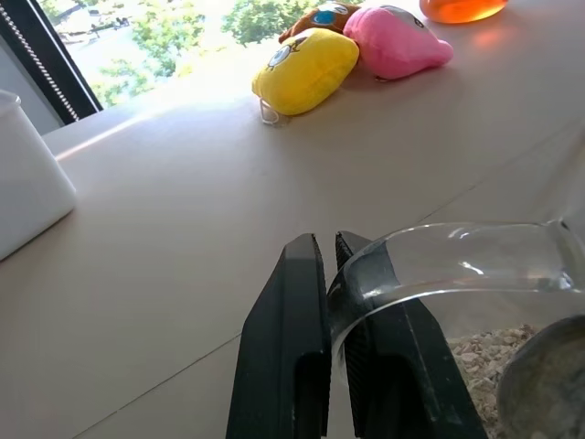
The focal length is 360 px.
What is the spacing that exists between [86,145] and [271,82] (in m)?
0.225

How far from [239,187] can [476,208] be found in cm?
16.8

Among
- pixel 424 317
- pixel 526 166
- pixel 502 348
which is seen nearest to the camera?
pixel 424 317

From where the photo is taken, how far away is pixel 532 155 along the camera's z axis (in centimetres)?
23.6

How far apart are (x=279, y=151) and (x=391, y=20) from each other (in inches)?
6.15

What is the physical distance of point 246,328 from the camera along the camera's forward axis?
67 millimetres

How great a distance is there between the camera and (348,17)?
374 millimetres

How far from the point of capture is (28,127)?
262 mm

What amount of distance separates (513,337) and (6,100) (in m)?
0.344

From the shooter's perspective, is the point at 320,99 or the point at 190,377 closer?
the point at 190,377

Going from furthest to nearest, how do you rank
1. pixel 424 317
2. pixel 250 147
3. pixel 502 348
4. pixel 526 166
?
pixel 250 147 > pixel 526 166 > pixel 502 348 > pixel 424 317

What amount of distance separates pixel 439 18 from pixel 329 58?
0.659 feet

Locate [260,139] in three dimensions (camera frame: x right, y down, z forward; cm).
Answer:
(-3.2, -7.1, 32.5)

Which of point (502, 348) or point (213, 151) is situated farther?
point (213, 151)

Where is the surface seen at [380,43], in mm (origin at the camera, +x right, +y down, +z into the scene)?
(76, -158, 323)

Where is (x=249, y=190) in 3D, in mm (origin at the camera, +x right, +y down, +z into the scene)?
(-35, -21, 277)

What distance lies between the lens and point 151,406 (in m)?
0.167

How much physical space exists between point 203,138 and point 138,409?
0.245 meters

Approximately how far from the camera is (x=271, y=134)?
1.075 feet

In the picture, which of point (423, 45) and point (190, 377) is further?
point (423, 45)

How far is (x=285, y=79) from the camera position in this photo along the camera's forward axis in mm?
316

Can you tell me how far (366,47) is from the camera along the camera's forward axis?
328 millimetres

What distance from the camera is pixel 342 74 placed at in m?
0.329
